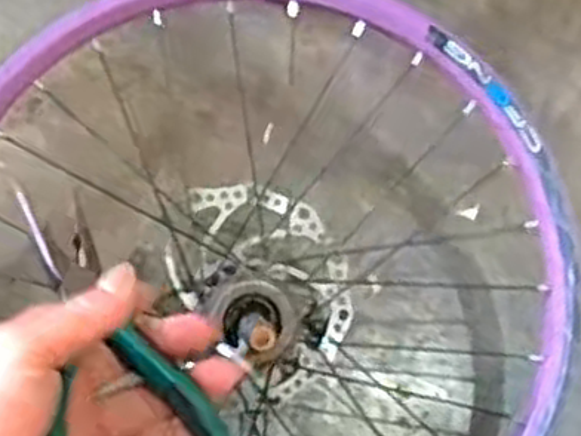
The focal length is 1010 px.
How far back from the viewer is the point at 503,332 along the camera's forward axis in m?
0.732

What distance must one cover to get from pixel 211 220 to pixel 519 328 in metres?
0.233

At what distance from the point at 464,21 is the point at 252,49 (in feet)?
0.633

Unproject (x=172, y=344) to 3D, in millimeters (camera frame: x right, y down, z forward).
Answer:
(-54, 58, 455)

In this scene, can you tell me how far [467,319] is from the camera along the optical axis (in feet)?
2.424

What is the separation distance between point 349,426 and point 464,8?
13.75 inches

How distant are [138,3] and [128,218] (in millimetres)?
174

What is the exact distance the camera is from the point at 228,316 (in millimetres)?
585

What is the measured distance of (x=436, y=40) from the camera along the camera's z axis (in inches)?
24.82

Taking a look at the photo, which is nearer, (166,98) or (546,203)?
(546,203)

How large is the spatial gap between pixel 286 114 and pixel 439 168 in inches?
4.59

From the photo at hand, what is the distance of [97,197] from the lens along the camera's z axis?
0.717m

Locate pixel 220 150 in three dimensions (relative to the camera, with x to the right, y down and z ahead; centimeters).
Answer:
(-5.3, -5.0, 74.5)

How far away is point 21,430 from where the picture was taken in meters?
0.374

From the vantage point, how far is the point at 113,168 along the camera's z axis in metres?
0.728

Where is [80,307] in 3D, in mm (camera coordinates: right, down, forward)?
(-86, 37, 403)

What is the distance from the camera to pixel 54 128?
2.369 ft

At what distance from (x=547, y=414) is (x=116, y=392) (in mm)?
319

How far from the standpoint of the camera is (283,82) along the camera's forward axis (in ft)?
2.464
